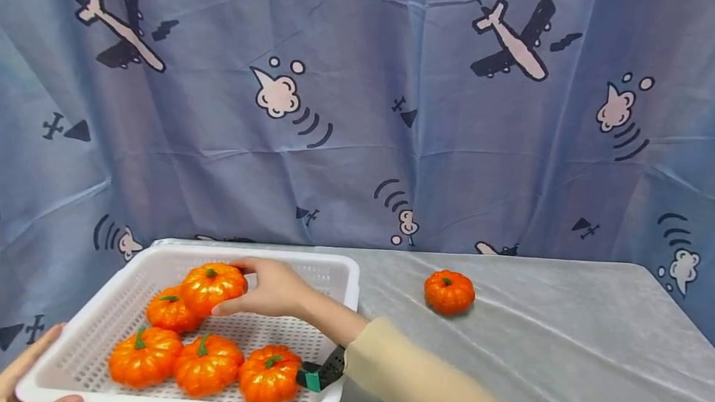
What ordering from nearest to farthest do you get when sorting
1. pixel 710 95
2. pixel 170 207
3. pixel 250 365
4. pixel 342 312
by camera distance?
pixel 342 312
pixel 250 365
pixel 710 95
pixel 170 207

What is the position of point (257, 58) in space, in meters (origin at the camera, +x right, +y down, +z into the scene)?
(-0.157, -0.250, 0.591)

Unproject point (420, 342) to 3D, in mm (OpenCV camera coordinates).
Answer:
(98, 244, 566)

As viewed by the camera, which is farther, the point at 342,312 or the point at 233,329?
the point at 233,329

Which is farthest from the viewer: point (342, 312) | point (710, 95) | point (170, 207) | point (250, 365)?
point (170, 207)

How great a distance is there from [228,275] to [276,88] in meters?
0.337

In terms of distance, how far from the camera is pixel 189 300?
485 mm

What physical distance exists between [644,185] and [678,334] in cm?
29.0

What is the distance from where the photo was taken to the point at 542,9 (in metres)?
0.516

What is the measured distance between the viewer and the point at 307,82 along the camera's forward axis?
0.611m

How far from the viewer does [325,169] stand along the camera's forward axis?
0.700m

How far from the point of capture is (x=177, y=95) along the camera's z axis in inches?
24.56

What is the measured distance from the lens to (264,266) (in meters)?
0.482

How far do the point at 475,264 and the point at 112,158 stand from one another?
68.6 cm

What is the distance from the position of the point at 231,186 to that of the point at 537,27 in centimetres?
59.0

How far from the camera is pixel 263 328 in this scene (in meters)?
0.592

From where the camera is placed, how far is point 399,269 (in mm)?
704

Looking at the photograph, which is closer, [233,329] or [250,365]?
[250,365]

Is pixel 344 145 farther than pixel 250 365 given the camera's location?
Yes

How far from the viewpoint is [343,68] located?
60.0 centimetres

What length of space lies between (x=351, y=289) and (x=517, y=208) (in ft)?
1.214

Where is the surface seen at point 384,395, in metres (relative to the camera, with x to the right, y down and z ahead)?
(0.028, 0.215, 0.366)

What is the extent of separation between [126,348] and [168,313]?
6.7 cm
